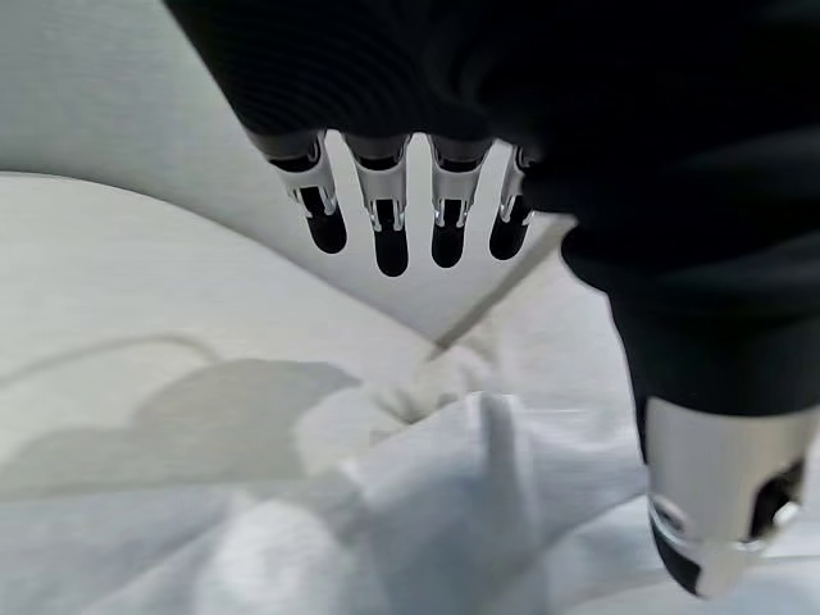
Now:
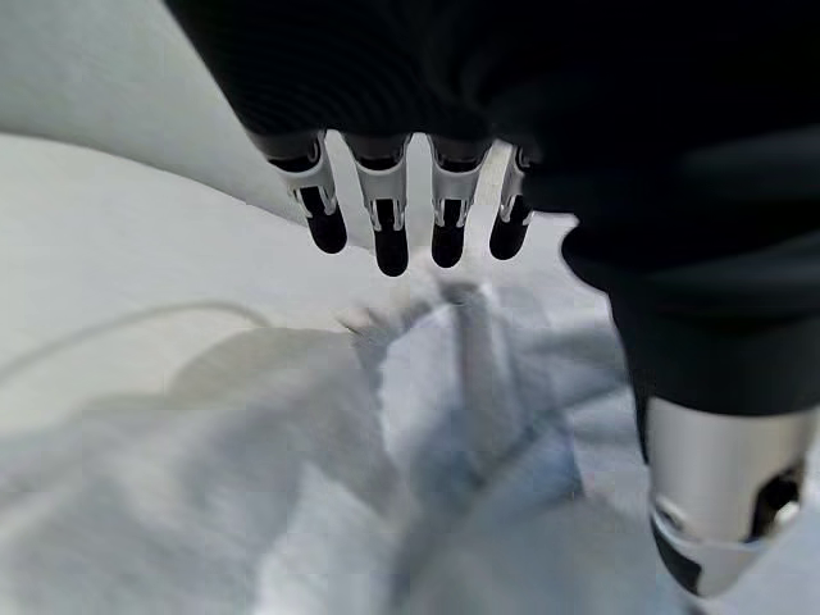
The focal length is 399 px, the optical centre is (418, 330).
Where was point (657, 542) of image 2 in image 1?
on the gripper
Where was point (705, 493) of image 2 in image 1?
on the gripper
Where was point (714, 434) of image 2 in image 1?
on the gripper
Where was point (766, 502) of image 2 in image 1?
on the gripper
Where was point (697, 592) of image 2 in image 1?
on the gripper
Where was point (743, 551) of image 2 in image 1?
on the gripper
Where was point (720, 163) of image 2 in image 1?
on the gripper
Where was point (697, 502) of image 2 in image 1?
on the gripper
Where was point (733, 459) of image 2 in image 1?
on the gripper
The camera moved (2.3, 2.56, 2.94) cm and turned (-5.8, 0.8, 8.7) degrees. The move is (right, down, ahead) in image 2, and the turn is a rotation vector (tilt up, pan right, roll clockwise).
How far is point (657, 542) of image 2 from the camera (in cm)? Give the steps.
Same point in image 1: it moves with the camera, so can't triangulate
Depth: about 7.8 cm
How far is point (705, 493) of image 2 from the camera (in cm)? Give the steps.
Same point in image 1: it moves with the camera, so can't triangulate
Depth: about 6.5 cm
